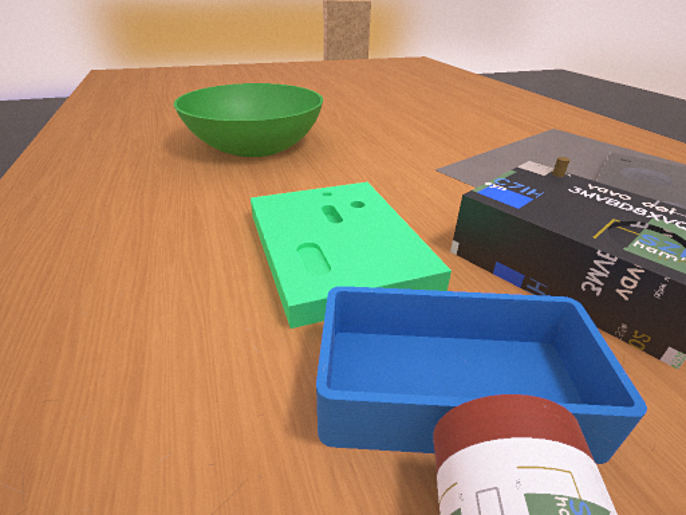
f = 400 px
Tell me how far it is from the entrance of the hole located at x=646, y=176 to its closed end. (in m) 0.005 m
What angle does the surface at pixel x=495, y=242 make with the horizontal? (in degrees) 90°
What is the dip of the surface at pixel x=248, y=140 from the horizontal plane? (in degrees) 58°
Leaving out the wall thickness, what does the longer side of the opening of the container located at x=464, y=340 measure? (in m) 0.114 m
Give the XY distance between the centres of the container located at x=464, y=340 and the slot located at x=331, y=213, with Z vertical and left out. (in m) 0.149 m
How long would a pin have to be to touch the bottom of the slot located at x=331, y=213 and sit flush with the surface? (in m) 0.008 m
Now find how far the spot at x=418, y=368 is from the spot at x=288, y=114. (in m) 0.377 m
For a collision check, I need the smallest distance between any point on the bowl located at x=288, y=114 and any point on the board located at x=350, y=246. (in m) 0.090 m
